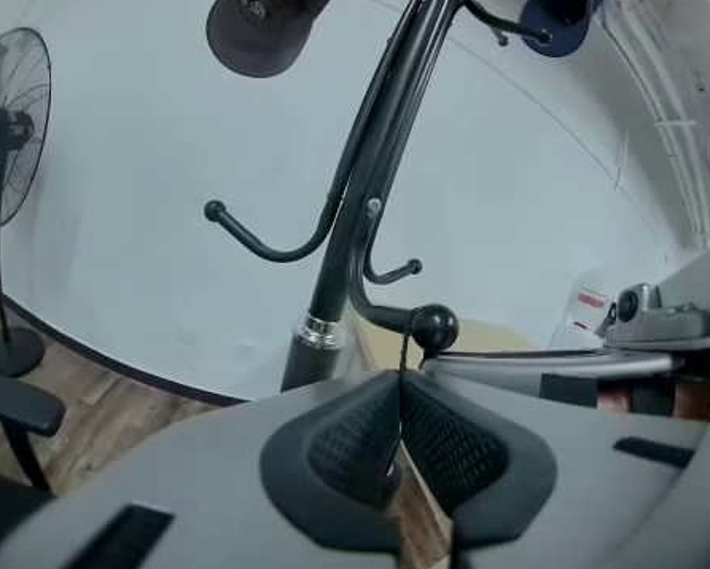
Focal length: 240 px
distance camera the spot at (564, 327)
Measure in centimeters.
148.7

distance camera the spot at (187, 236)
Measure in centimeters.
98.8

distance camera the spot at (282, 58)
Measure in centimeters.
22.6

distance camera the spot at (575, 77)
Measure in centimeters.
94.0

